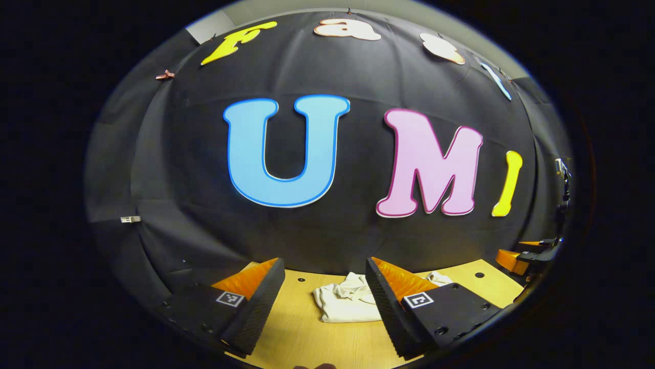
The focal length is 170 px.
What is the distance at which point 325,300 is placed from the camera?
0.371 metres

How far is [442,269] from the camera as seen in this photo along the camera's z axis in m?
0.481

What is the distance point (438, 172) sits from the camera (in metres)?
0.358

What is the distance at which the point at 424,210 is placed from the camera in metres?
0.394

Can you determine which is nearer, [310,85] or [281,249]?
[310,85]

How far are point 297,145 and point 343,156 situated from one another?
11.1 cm

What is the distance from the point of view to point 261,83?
346 mm

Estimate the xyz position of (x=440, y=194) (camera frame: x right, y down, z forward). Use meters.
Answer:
(0.316, 0.018, 0.372)

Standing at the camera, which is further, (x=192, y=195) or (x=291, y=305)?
(x=192, y=195)

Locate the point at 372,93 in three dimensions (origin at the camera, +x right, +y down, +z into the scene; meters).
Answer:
(0.119, -0.280, 0.345)

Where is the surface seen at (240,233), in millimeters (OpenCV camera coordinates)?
(-277, 166, 462)

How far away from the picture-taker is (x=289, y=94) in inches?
13.80

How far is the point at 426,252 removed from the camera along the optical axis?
43.8cm

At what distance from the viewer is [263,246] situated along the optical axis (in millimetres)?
476

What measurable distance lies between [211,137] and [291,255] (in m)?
0.487

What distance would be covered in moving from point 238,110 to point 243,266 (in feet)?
2.067

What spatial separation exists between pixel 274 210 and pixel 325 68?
470 millimetres

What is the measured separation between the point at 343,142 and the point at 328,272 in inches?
18.57

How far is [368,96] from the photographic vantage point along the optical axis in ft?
1.138

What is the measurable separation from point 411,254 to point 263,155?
1.825 feet

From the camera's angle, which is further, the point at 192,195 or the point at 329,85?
the point at 192,195
